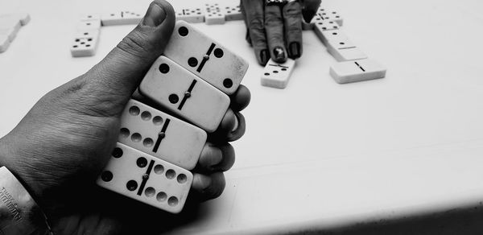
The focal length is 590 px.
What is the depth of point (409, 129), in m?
0.42
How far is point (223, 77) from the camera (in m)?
0.34
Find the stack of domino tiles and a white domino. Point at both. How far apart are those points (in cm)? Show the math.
Stack of domino tiles: at (170, 135), depth ≈ 33.3 cm
White domino: at (146, 179), depth ≈ 32.4 cm
Difference in the image plane ≈ 2.6 cm
Depth difference = 33.3 - 32.4 = 0.9 cm
Total distance = sqrt(difference in the image plane^2 + depth difference^2) = sqrt(2.6^2 + 0.9^2) = 2.8 cm
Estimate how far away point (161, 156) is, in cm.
33.3
